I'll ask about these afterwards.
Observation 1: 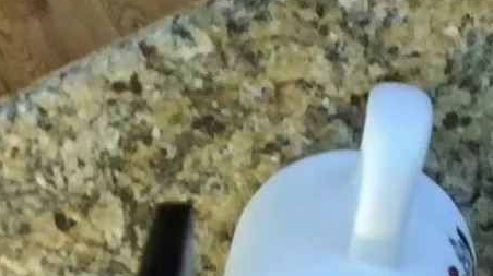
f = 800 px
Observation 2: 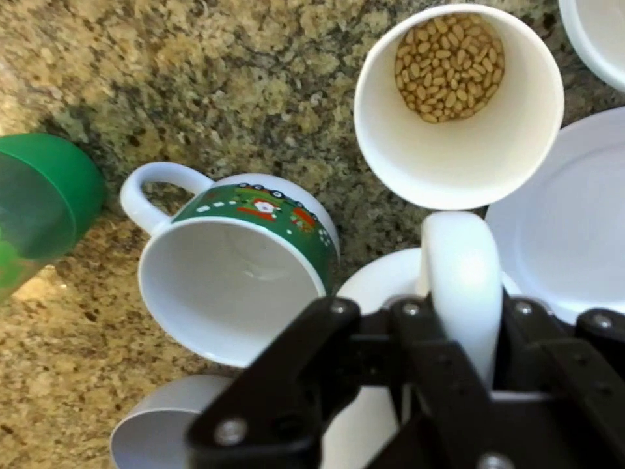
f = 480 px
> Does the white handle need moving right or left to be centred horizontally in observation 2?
right
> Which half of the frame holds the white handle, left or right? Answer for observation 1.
right
